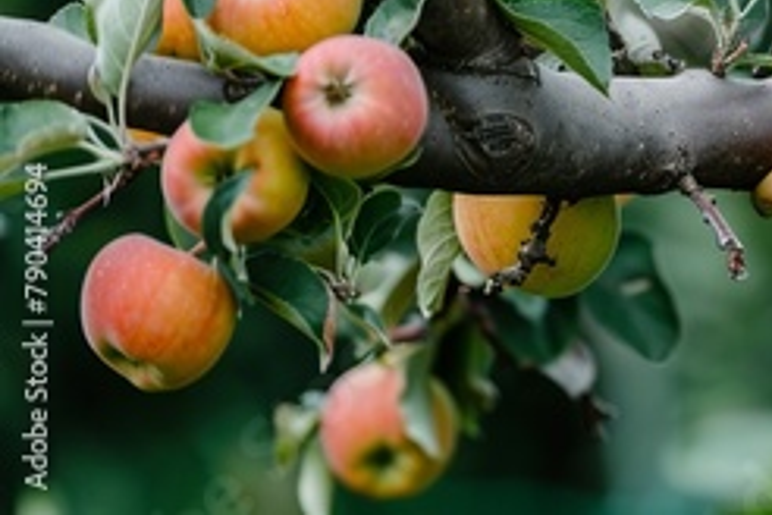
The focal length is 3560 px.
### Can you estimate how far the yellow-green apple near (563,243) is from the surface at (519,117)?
That's roughly 0.060 meters.

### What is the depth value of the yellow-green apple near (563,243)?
Roughly 0.954 meters from the viewpoint.

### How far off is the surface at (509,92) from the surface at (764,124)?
About 0.087 meters.

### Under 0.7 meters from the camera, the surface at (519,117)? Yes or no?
No.

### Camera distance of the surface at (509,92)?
Depth: 0.908 meters.

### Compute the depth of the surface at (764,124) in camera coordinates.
Looks like 0.966 meters.

